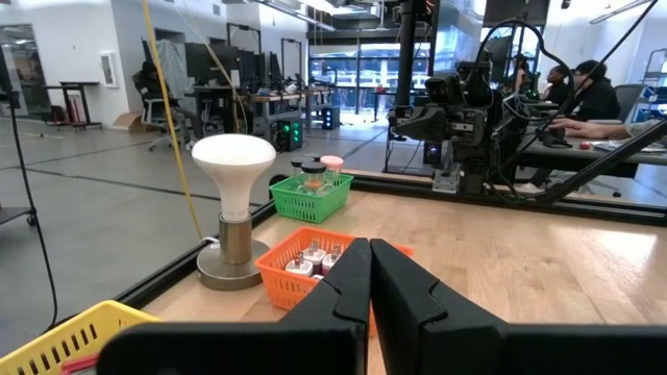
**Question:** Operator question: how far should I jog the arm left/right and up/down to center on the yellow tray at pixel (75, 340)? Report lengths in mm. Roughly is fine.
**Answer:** Approximately 222 mm left and 151 mm down.

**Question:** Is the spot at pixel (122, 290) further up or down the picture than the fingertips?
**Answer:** In the picture, the spot at pixel (122, 290) appears further down.

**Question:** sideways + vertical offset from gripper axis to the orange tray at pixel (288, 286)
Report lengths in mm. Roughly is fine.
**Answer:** Adjust 60 mm left and 153 mm down.

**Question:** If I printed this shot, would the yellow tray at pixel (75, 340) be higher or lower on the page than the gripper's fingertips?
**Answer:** The yellow tray at pixel (75, 340) is lower in the shot.

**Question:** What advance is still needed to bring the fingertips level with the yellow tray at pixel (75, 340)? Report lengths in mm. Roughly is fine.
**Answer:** I'd say 116 mm.

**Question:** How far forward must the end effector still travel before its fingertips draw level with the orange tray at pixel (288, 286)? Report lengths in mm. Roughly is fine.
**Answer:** 193 mm forward.

